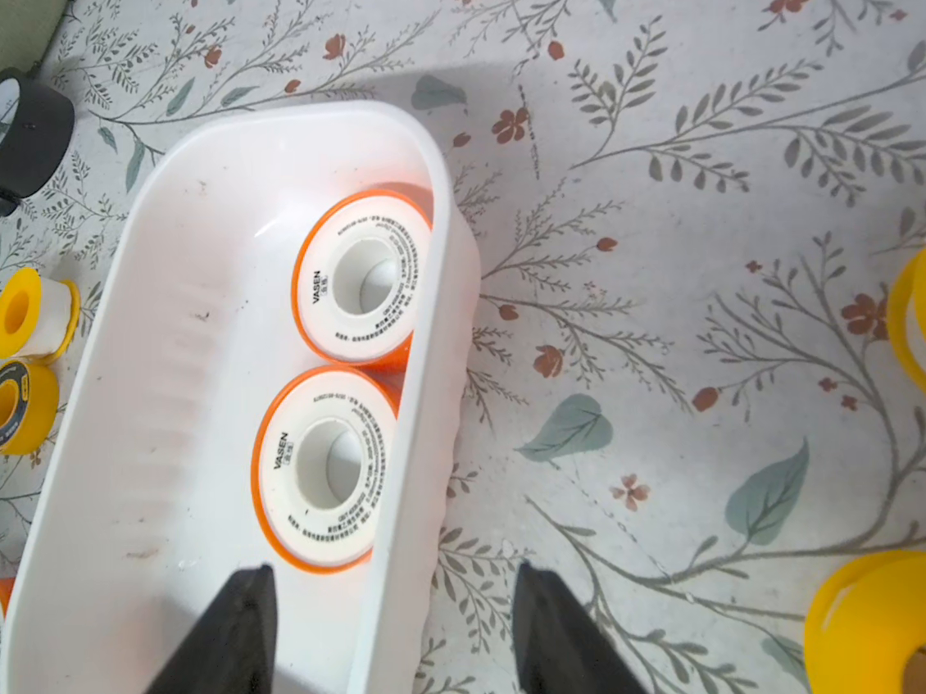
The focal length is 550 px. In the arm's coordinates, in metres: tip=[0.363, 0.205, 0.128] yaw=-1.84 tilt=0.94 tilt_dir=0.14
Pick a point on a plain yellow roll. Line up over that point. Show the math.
Plain yellow roll: at (909, 614)
Spot straight below the gripper: (556, 565)
Error right in the image ≈ 0.088 m
Error up in the image ≈ -0.006 m
Image right, in the arm's axes = (cos(yaw), sin(yaw)) = (cos(-1.84), sin(-1.84)) = (-0.266, -0.964)
Image up, in the arm's axes = (-sin(yaw), cos(yaw)) = (0.964, -0.266)
Move = error right × image right + error up × image up = 0.088 × (-0.266, -0.964) + (-0.006) × (0.964, -0.266) = (-0.029, -0.083) m
Goal = tip + move = (0.363, 0.205) + (-0.029, -0.083) = (0.334, 0.122) m
Distance to move = √((-0.029)² + (-0.083)²) = 0.088 m
Already lined up (within 0.02 m)? 0.088 ≥ 0.02, so no
